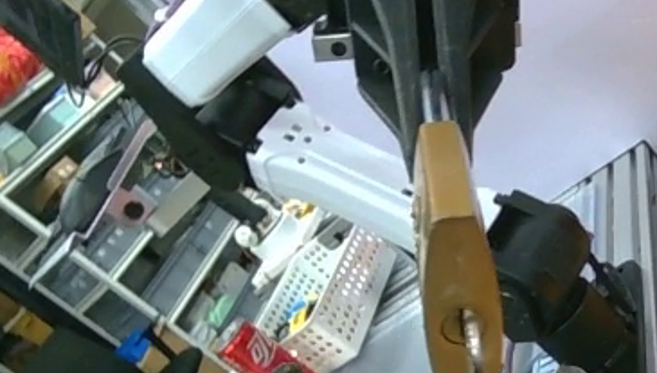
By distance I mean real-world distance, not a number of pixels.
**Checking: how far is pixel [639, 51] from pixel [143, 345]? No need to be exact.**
In the real scene, pixel [639, 51] and pixel [143, 345] are separated by 379 cm, point to point.

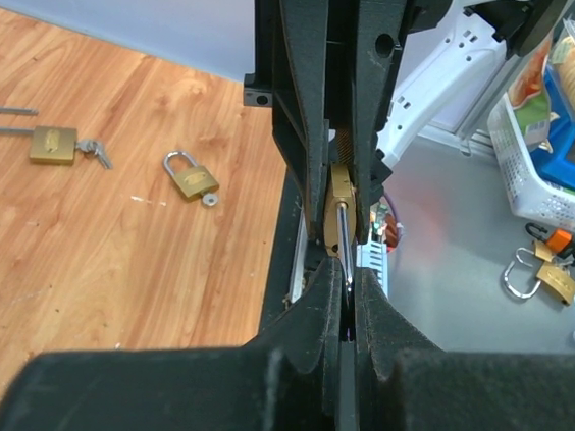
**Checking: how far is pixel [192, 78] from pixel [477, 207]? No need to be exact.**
In the real scene, pixel [192, 78] and pixel [477, 207] are separated by 53 cm, point to point.

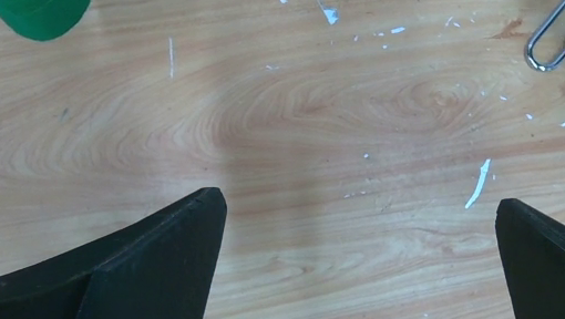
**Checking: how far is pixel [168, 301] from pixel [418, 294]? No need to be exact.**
In the real scene, pixel [168, 301] and pixel [418, 294] are separated by 20 cm, point to point.

